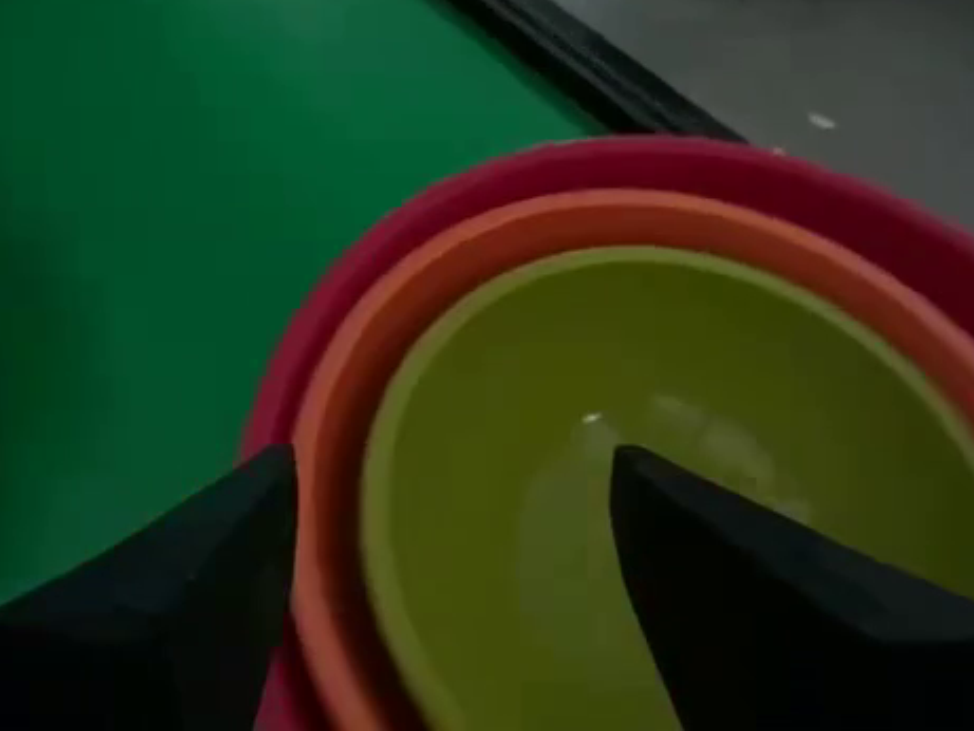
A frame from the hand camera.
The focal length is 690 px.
the orange bowl at pixel [550, 225] forward offset from the fingertips along the tool axis	141 mm
the red bowl at pixel [972, 284] distance from fingertips	206 mm
the orange bowl at pixel [550, 225] side relative to gripper (left/right)	right
